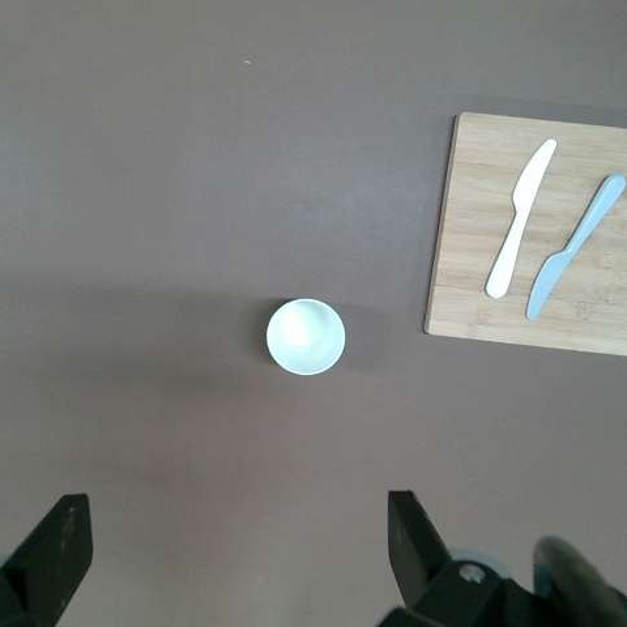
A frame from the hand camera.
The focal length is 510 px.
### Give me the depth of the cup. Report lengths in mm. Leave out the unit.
563

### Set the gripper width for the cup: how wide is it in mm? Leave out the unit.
78

